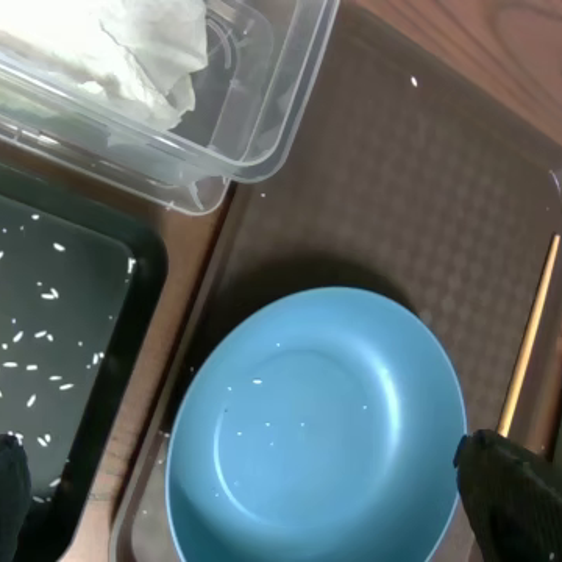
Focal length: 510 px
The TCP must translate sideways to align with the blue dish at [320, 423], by 5.5 centimetres right.
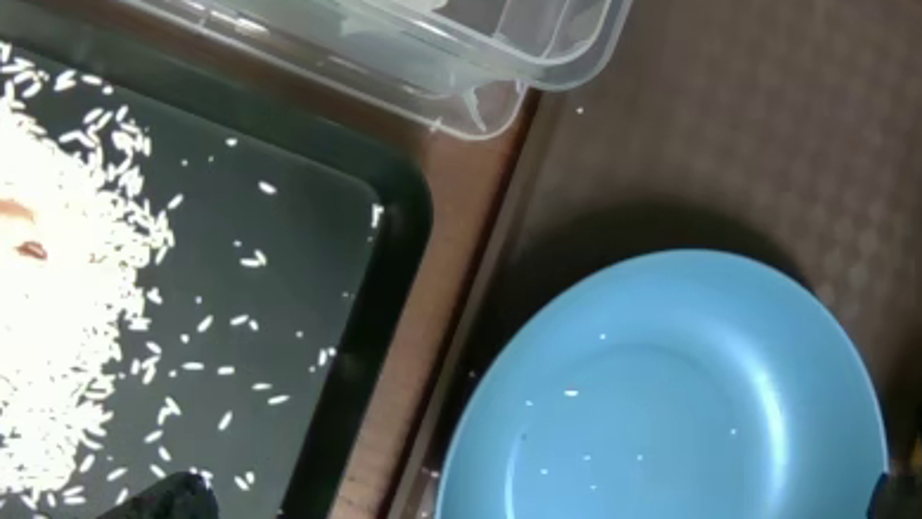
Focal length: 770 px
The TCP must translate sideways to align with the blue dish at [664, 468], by 5.4 centimetres right.
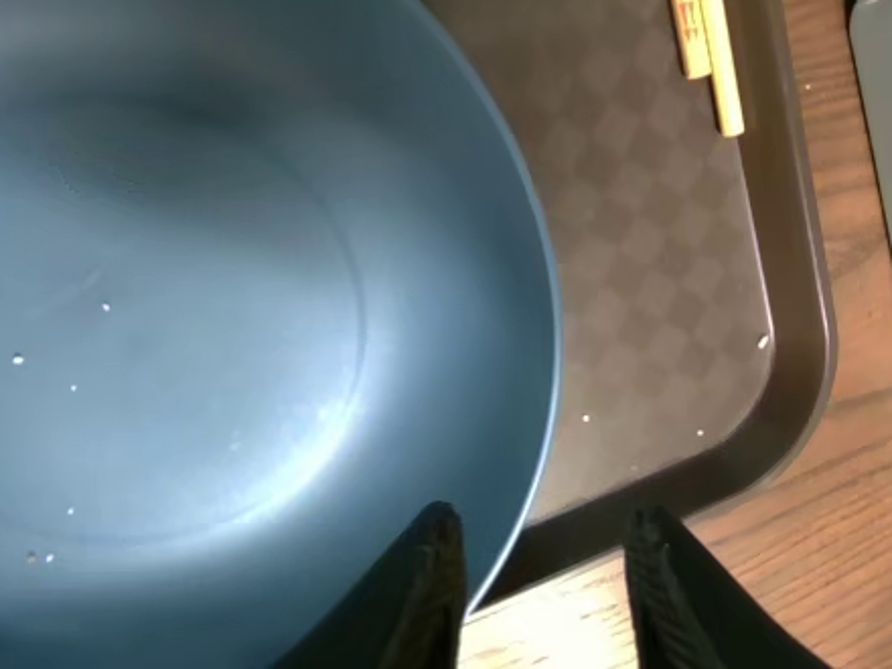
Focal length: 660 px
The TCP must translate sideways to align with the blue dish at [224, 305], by 8.1 centimetres left.
